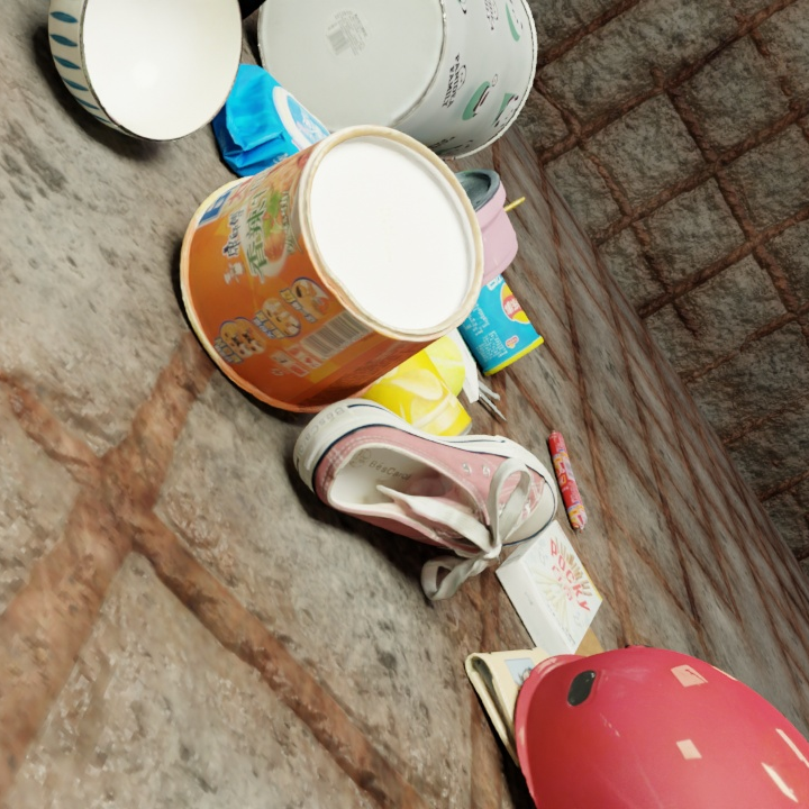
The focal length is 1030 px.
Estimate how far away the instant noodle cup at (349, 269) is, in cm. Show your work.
Endpoints: (194, 332), (469, 200)
Actual span: about 17.2 cm
Apparent span = sqrt((469 - 194)^2 + (332 - 200)^2) = 305 px
Distance = focal length * actual span / apparent span = 1030 * 17.2 / 305 = 58.1 cm
